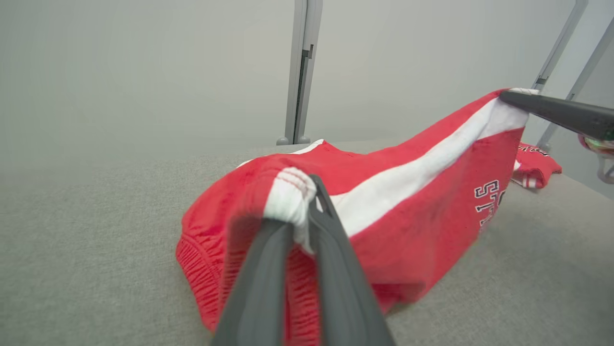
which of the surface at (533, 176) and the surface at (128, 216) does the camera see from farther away the surface at (533, 176)
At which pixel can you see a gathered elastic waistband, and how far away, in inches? (202, 269), 6.8 inches
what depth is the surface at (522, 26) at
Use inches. 31.1 inches
